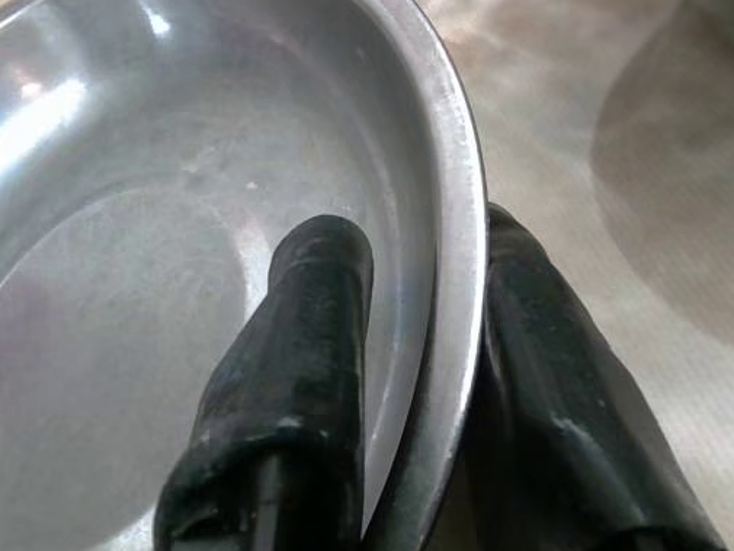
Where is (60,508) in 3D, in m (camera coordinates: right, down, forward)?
(-0.061, 0.046, 0.115)

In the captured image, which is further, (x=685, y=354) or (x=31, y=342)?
(x=31, y=342)

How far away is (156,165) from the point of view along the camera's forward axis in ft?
0.515

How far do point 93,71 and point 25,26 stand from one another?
0.065 ft

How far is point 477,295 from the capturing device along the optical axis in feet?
0.211

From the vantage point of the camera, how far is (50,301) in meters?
0.148

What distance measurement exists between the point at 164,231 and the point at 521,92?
3.57 inches

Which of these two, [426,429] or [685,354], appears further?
[685,354]

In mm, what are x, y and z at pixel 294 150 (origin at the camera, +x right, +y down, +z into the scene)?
(-16, -28, 132)

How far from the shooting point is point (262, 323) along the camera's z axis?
0.218 feet

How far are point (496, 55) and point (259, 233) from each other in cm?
7.4

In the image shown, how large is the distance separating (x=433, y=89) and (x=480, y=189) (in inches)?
0.76

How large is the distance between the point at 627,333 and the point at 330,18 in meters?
0.080

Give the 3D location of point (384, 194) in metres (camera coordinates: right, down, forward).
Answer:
(0.003, -0.015, 0.110)

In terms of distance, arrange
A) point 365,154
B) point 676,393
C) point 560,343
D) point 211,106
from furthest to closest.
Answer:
point 211,106 > point 365,154 > point 676,393 > point 560,343

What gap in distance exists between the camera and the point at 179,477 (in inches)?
2.39

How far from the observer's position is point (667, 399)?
0.282ft

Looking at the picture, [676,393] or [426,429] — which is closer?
[426,429]

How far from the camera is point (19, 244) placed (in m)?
0.165

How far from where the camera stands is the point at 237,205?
135 millimetres

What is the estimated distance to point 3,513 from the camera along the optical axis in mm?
120

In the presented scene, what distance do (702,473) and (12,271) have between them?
6.65 inches

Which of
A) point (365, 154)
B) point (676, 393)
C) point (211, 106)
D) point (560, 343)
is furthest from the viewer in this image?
point (211, 106)
